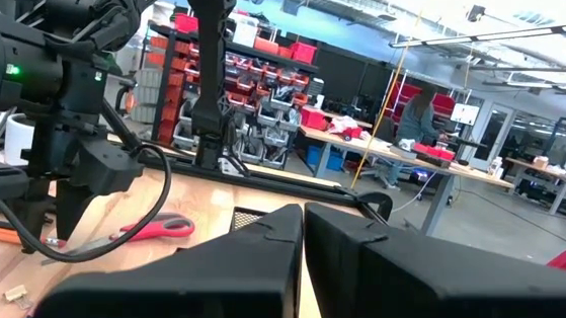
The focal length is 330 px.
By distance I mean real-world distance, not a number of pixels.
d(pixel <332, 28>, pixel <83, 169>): 15.9 feet.
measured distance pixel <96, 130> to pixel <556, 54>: 18.7 feet.
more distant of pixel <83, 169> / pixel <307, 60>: Pixel <307, 60>.
